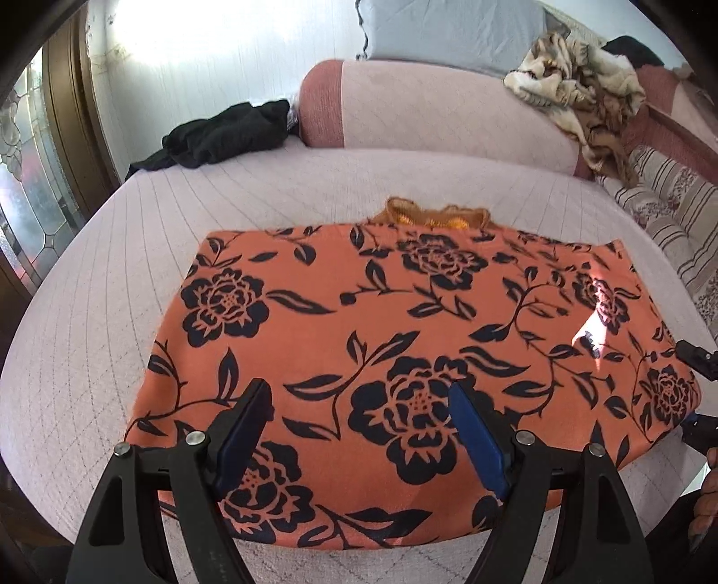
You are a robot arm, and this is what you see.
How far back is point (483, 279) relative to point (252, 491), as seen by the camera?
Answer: Approx. 3.8 inches
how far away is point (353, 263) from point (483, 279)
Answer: Approx. 4.0 inches
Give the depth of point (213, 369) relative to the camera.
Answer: Approx. 5.9 inches
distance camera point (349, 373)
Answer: Approx. 5.9 inches
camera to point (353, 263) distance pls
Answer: Approx. 8.2 inches
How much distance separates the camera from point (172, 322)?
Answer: Approx. 6.3 inches
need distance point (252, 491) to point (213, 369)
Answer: Approx. 3.0 inches
